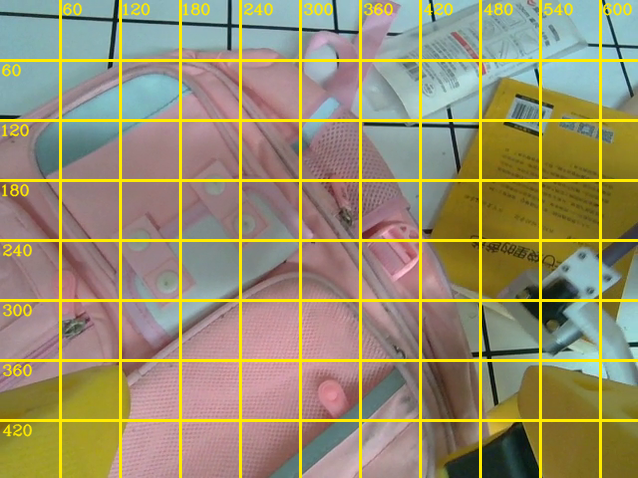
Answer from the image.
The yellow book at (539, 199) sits 32.3 centimeters from the camera.
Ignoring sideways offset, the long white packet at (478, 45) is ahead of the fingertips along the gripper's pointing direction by 36.2 centimeters.
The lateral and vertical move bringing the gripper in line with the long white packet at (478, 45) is 15.5 centimeters to the right and 7.4 centimeters up.
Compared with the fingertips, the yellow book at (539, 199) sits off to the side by 18.0 centimeters to the right.
